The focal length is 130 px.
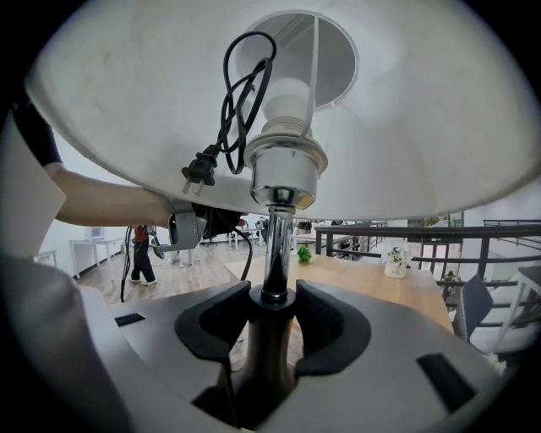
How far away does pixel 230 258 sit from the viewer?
151.28 inches

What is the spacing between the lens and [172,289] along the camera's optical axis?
5.627 feet

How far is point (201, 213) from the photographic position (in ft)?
0.554

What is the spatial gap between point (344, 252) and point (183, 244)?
1.378m

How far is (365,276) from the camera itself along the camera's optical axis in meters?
0.626

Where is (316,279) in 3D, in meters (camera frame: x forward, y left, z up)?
(0.676, -0.254, -0.363)

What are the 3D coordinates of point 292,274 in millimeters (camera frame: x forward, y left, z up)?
(770, -124, -368)

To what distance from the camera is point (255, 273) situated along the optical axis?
2.584ft

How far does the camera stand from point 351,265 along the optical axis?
854 mm

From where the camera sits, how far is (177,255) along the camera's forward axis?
3106 mm

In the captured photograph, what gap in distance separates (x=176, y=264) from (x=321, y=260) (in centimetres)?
374.5

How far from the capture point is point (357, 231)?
105.1 centimetres

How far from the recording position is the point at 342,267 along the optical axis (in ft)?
2.692

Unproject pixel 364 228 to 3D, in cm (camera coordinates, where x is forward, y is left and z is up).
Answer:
(100.3, -82.6, -10.8)
